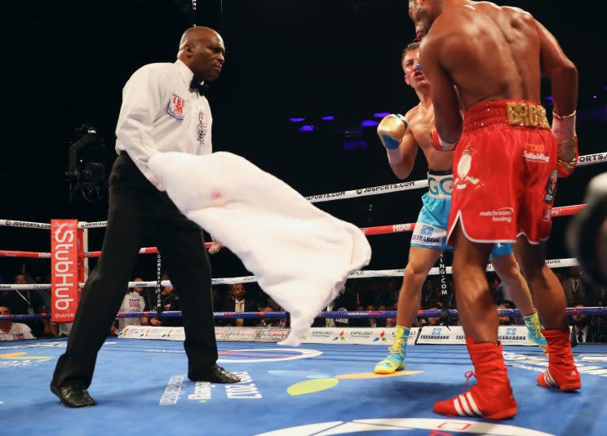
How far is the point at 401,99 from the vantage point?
877 centimetres

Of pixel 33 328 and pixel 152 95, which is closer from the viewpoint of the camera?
pixel 152 95

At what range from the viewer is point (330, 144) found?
1012cm

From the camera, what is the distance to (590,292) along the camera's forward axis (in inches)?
192

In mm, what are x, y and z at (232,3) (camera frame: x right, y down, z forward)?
(-939, -2818, 6805)

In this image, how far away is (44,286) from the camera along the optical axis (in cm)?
439

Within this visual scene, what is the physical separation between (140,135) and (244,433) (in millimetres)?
945

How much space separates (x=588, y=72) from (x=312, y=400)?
779 centimetres

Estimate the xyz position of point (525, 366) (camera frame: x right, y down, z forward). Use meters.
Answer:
(0.85, 0.57, 1.99)

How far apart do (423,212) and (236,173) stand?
1138 mm

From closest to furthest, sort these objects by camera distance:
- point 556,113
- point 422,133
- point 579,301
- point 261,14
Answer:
point 556,113, point 422,133, point 579,301, point 261,14

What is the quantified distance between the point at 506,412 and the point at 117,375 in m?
1.53

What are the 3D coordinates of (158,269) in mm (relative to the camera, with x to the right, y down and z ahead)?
(-1144, 409, 4086)

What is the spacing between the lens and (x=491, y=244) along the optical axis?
56.9 inches

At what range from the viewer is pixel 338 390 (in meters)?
1.63

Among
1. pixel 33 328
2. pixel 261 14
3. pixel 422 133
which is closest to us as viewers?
pixel 422 133

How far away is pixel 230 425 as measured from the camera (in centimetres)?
124

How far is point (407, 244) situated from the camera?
30.5 feet

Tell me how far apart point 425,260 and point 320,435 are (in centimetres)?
111

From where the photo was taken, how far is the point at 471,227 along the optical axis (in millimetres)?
1360

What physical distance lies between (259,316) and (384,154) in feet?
22.2

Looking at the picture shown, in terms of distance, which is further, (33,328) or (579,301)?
(33,328)

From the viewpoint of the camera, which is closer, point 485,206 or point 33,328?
point 485,206
